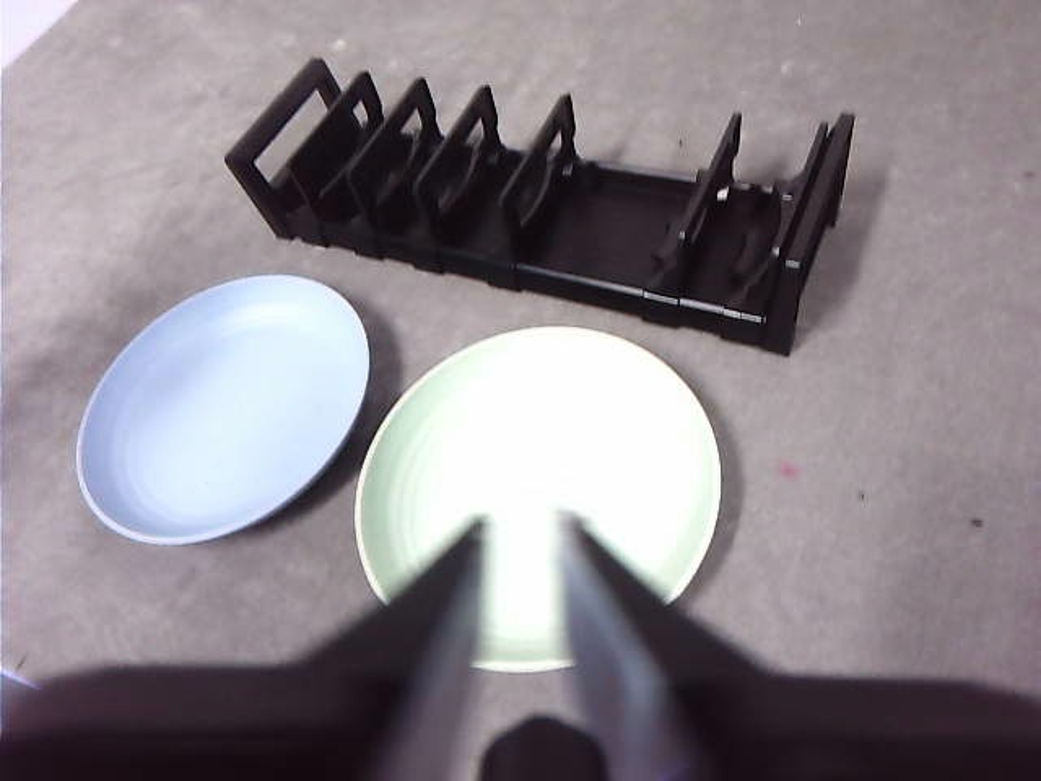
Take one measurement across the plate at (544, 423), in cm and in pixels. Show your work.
Actual size: about 20.2 cm
Opposite edges: (376, 593), (694, 395)
Size in the image = sqrt((694 - 376)^2 + (593 - 395)^2) = 375 px
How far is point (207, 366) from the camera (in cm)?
51.9
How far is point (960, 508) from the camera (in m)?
0.364
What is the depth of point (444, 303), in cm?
51.3
